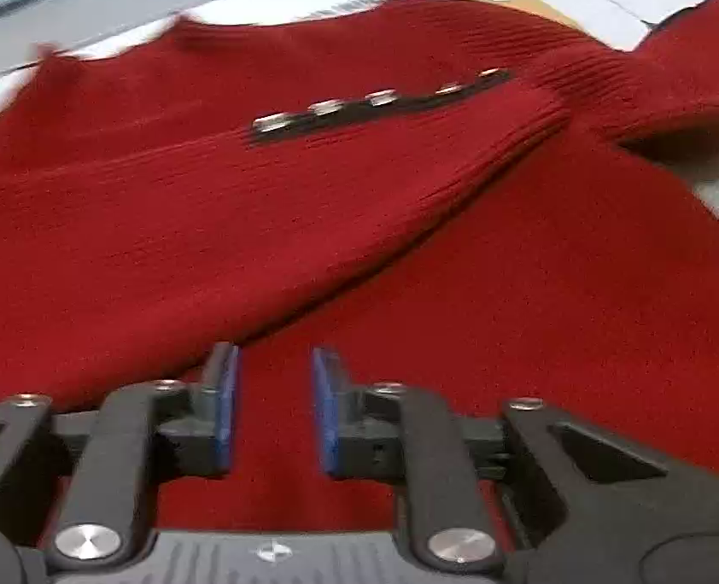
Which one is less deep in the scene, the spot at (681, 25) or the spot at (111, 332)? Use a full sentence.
Measured from the camera, the closer of the spot at (681, 25) and the spot at (111, 332) is the spot at (111, 332).
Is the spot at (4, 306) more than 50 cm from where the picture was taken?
no
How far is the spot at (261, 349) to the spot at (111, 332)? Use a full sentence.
The estimated distance from the spot at (111, 332) to the spot at (261, 349) is 6.0 cm.
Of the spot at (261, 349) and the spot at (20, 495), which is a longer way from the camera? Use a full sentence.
Depth comparison of the spot at (261, 349) and the spot at (20, 495): the farther is the spot at (261, 349).
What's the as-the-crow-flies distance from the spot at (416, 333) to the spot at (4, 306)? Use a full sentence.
The real-world distance between the spot at (416, 333) and the spot at (4, 306) is approximately 18.1 cm.
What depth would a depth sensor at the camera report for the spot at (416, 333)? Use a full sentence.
Judging by eye, the spot at (416, 333) is 25.6 cm from the camera.
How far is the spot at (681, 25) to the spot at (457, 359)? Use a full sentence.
The straight-line distance between the spot at (681, 25) and the spot at (457, 359) is 39.0 cm.
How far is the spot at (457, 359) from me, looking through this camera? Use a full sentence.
Seen from the camera, the spot at (457, 359) lies at a depth of 25.0 cm.
